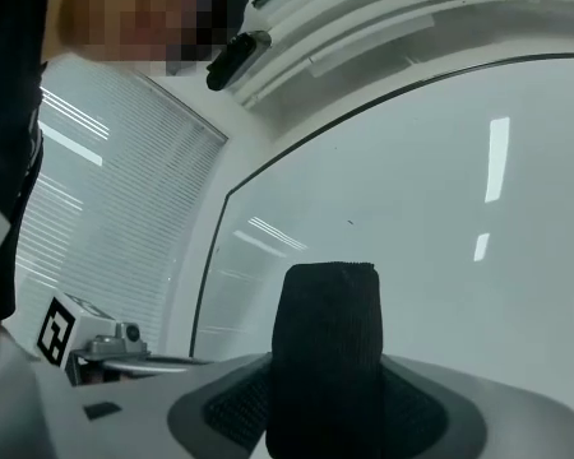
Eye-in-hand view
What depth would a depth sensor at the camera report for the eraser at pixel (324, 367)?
About 73 mm
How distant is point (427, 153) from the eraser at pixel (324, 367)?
About 264 mm
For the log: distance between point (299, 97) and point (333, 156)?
About 1730 mm
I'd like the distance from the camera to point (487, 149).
About 145 mm
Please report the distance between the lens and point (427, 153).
About 202 mm
